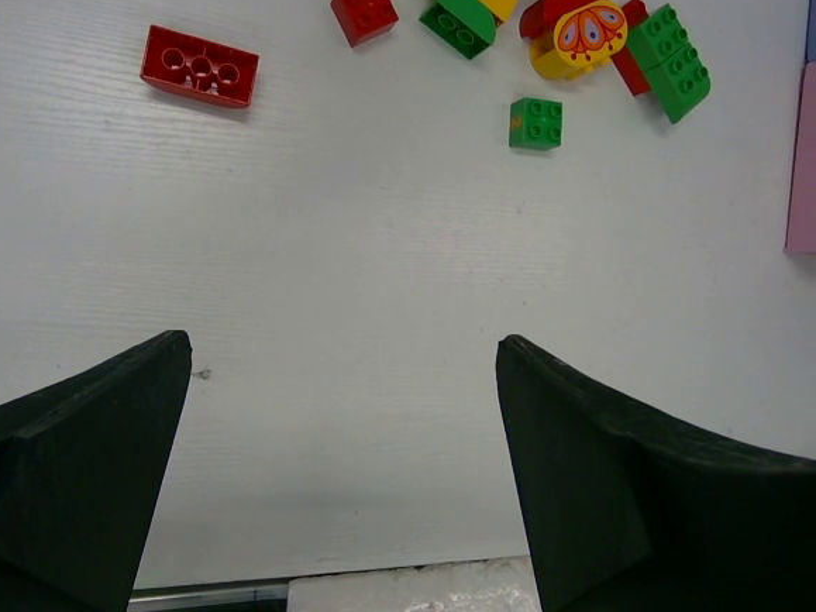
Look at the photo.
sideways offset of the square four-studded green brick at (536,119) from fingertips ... right 128 millimetres
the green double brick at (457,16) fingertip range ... 284 millimetres
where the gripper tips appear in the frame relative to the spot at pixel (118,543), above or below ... above
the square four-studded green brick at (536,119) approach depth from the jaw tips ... 251 millimetres
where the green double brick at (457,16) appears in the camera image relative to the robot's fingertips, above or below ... above
